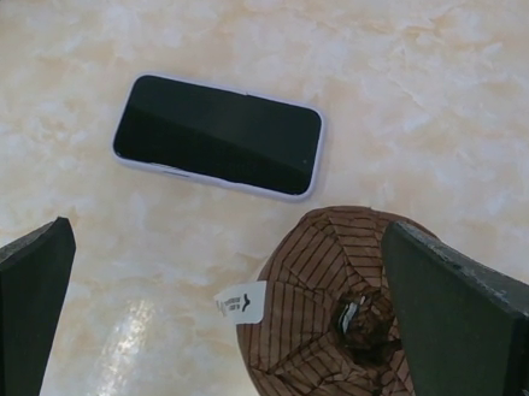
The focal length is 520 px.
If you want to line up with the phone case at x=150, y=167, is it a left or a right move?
left

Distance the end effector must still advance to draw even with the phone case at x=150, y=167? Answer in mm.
163

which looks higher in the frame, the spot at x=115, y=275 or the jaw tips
the jaw tips

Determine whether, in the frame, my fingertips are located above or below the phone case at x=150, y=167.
below

